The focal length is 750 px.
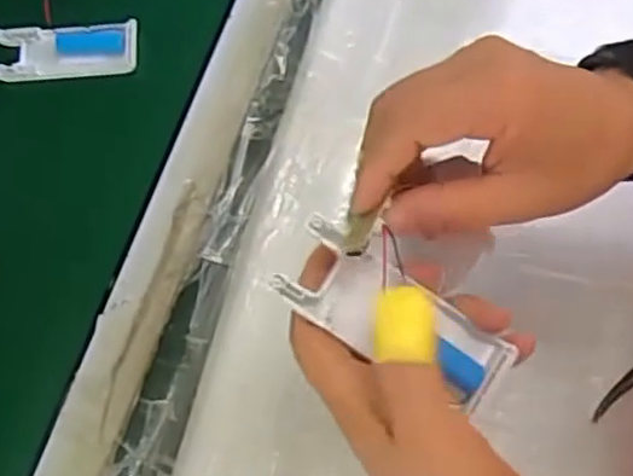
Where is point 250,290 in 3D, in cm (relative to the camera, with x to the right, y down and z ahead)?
(-4.4, 3.5, 49.8)

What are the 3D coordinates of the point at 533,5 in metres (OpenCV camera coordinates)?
(0.158, -0.169, 0.543)

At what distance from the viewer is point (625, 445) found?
0.471 m

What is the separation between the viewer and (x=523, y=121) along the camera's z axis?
27.2cm

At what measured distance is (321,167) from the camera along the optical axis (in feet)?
1.696

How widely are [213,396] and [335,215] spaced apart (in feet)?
0.478

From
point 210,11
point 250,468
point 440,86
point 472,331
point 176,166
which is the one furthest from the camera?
point 210,11

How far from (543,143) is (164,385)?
1.020ft

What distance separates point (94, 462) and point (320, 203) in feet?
0.736

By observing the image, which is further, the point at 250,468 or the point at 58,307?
the point at 58,307

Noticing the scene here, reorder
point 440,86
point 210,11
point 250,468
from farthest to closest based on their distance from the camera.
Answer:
1. point 210,11
2. point 250,468
3. point 440,86

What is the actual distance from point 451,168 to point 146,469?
0.290 meters

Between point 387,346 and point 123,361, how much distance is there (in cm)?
28.9

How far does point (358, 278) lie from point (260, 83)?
0.267m

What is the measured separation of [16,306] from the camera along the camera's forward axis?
0.529m

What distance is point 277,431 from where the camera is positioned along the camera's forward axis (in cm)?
47.2

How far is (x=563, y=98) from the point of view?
28.5 centimetres

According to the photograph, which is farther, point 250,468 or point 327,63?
point 327,63

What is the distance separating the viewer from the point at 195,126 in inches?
21.09

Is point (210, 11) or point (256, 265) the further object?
point (210, 11)

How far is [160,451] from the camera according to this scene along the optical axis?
0.477m

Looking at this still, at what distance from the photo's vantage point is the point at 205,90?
1.769ft

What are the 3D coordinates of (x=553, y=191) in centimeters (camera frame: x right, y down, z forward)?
(9.2, -1.8, 28.9)
